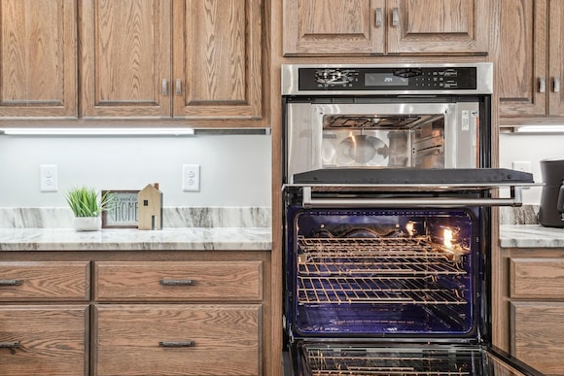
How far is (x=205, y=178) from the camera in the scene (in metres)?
2.27

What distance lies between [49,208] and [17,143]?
39 cm

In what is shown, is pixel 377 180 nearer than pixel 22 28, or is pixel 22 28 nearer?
pixel 377 180

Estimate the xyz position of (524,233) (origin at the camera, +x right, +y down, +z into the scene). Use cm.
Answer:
(98, 18, 174)

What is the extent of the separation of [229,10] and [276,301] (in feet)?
4.07

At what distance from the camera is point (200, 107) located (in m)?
1.92

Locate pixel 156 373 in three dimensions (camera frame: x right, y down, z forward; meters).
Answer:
(-0.45, 0.67, 1.58)

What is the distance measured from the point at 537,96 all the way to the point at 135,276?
72.8 inches

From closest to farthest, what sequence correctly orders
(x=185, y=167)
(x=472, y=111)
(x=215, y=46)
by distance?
(x=472, y=111), (x=215, y=46), (x=185, y=167)

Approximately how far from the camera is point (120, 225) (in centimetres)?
215

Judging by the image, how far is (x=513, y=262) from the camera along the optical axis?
155 cm

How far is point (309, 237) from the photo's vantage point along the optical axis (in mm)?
1635

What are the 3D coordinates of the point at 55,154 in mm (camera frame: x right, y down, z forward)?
(-1166, -170, 2273)

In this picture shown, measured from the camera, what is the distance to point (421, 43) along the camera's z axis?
62.4 inches

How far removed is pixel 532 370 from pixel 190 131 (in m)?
1.66

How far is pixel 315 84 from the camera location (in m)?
1.55

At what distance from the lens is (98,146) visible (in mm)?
2267

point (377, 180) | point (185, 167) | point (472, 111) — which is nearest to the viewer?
point (377, 180)

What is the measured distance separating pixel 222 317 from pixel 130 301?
335 mm

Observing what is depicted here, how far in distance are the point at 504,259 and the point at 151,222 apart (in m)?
1.53

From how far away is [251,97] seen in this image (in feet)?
6.24

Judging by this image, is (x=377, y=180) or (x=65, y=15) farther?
(x=65, y=15)

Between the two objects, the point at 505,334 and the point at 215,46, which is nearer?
the point at 505,334
